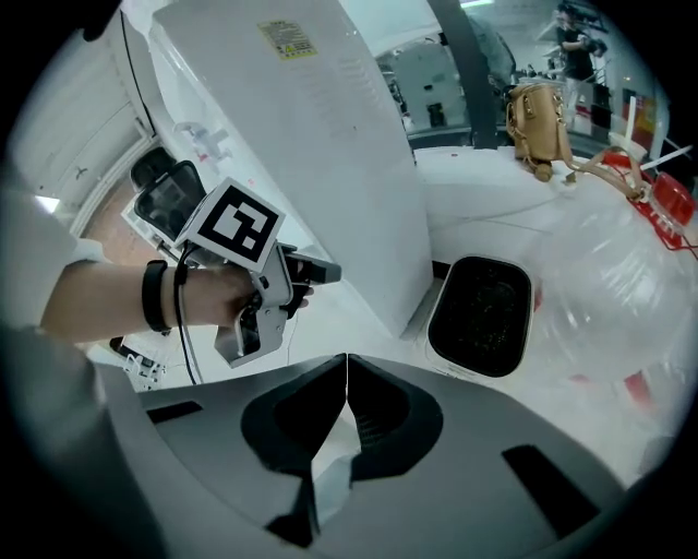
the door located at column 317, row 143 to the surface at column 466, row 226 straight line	382 millimetres.
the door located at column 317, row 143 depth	159 millimetres.
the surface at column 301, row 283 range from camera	178 millimetres.
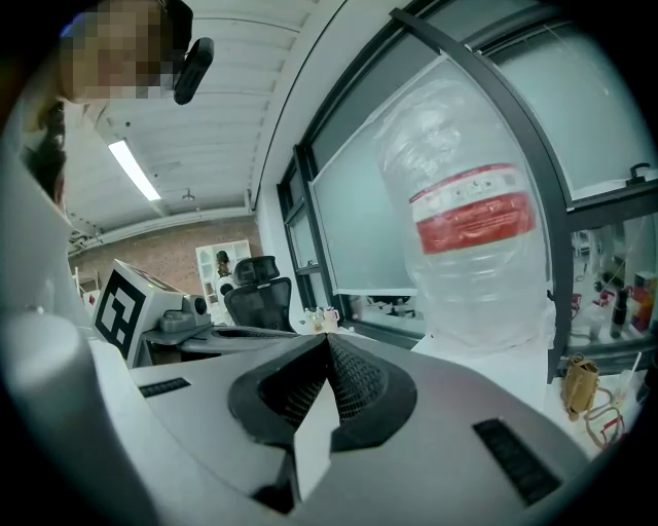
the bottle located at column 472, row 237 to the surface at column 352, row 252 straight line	1156 millimetres.
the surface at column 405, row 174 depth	227 millimetres.
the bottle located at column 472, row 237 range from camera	161 millimetres.
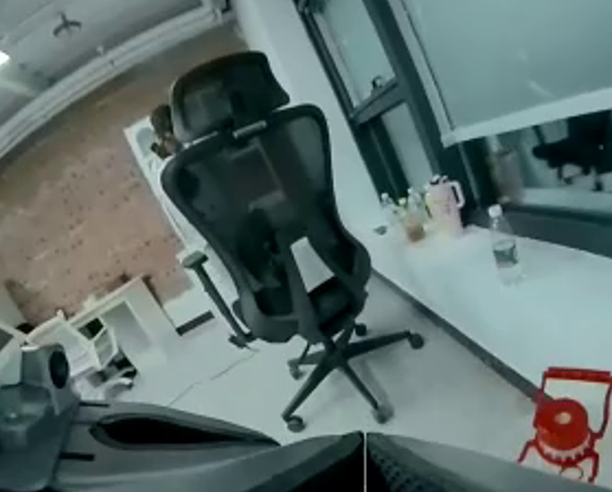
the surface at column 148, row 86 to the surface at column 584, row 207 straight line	3438 millimetres.
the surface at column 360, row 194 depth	2221 millimetres.
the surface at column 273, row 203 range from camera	1000 millimetres.
